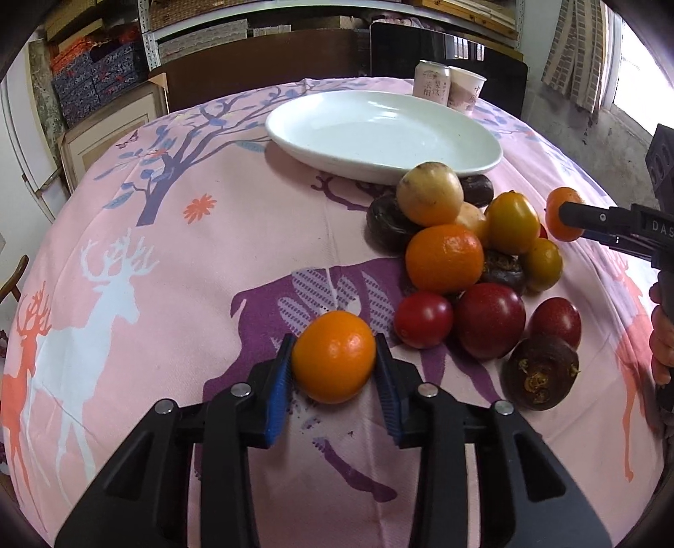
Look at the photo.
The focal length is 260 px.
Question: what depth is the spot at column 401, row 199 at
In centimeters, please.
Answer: The spot at column 401, row 199 sits about 13.8 cm away.

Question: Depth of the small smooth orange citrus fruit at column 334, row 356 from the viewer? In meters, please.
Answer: It's about 0.094 m away.

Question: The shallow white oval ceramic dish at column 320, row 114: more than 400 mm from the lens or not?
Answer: no

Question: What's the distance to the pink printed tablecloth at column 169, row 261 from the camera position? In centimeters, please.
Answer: The pink printed tablecloth at column 169, row 261 sits about 16.2 cm away.

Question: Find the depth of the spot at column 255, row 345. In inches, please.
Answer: About 5.1 in.

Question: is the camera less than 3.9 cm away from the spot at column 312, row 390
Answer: no

